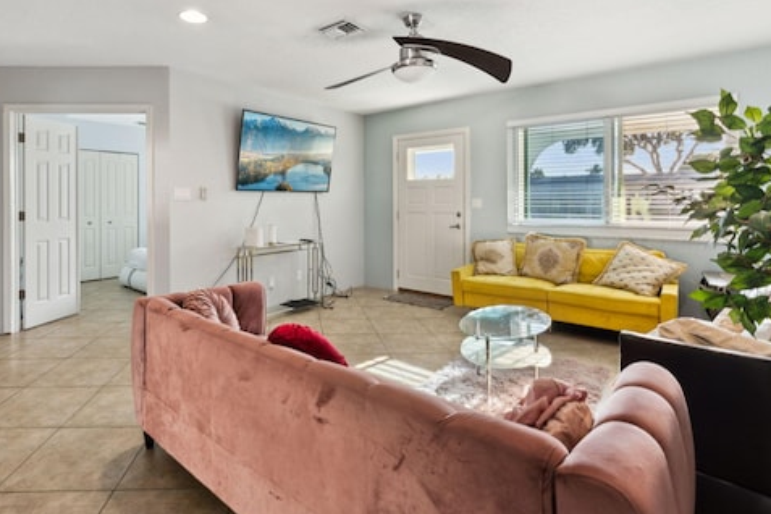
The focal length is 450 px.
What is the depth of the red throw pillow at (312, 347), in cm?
150.7
